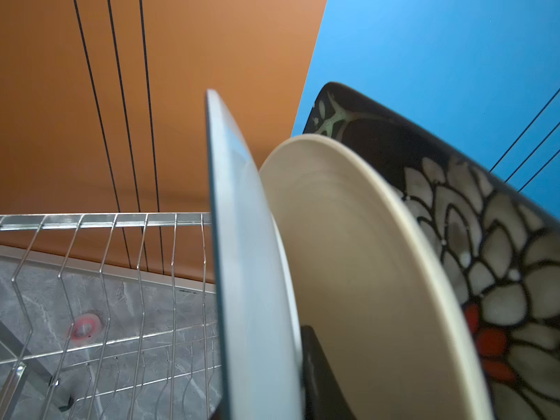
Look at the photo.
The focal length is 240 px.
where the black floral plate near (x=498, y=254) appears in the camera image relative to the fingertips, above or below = above
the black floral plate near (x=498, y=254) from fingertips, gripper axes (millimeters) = 70 right, 40 up and 3 back
